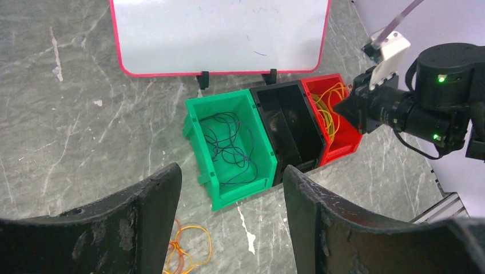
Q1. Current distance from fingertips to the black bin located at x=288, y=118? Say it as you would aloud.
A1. forty-one centimetres

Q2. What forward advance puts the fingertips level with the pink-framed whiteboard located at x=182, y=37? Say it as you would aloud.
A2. thirty-three centimetres

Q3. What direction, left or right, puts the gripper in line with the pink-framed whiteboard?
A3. left

